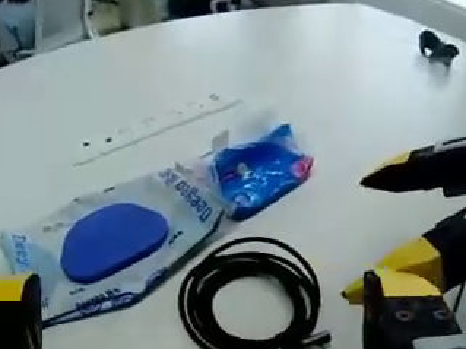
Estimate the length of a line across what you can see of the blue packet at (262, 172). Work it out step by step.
Actual size ~ 7.3 cm
Edge pixels: (248, 143), (276, 199)
Size in the image = sqrt((276 - 248)**2 + (199 - 143)**2) = 63 px
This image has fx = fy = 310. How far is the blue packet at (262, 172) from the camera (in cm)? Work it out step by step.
Distance = focal length * actual size / size in the image = 310 * 7.3 / 63 = 35.9 cm
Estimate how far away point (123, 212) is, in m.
0.307
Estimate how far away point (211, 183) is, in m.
0.319
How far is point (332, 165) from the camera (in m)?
0.374
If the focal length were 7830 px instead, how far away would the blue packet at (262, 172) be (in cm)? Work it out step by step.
Distance = focal length * actual size / size in the image = 7830 * 7.3 / 63 = 907.3 cm
